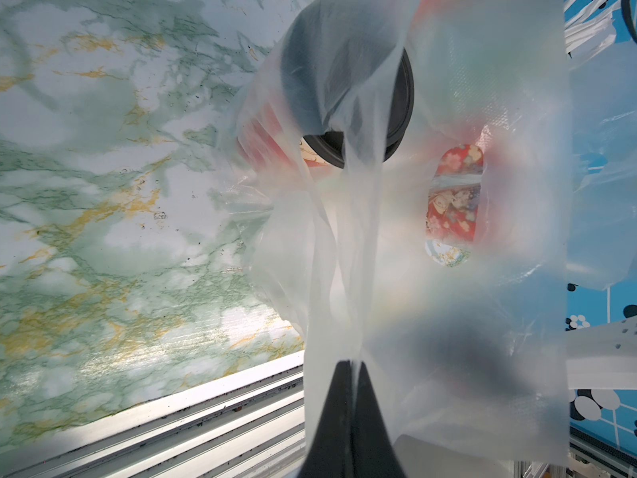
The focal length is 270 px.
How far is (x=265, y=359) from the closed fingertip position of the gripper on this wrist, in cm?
25.2

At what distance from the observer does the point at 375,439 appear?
64mm

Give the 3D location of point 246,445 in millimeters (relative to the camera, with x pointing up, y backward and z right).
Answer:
(-218, -323, -79)

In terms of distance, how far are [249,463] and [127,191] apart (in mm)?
302

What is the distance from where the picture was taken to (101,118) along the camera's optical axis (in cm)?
23.2

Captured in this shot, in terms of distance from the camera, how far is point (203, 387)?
293mm

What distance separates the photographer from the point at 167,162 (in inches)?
10.14

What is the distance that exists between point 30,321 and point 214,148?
0.187m

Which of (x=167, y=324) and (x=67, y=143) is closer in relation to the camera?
(x=67, y=143)

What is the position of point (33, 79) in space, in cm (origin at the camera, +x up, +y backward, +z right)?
(11.0, -21.1, -20.6)

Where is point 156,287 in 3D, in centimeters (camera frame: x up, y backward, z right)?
(-4.1, -26.3, -14.7)

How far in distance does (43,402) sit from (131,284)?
0.095 m

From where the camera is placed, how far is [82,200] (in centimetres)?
23.1

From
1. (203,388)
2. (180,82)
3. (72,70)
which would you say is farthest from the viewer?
(203,388)

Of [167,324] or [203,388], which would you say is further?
[203,388]

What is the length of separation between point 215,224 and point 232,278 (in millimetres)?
56

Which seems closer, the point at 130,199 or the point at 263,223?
the point at 130,199

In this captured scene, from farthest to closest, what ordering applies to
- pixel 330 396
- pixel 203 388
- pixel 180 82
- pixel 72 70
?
pixel 203 388
pixel 180 82
pixel 72 70
pixel 330 396

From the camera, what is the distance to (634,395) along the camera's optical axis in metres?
0.520

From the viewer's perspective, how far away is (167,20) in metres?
0.246

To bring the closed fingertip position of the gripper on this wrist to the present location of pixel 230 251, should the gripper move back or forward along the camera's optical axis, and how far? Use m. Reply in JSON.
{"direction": "forward", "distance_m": 0.195}

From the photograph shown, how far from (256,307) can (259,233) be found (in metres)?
0.079

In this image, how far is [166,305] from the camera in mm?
268

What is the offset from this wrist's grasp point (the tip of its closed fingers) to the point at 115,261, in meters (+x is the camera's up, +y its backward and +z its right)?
(0.029, -0.149, -0.180)

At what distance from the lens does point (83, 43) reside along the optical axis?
22.1 centimetres

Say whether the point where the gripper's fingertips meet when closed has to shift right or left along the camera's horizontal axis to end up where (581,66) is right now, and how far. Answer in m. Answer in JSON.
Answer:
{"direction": "right", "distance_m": 0.258}

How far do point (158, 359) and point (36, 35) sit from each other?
0.257 m
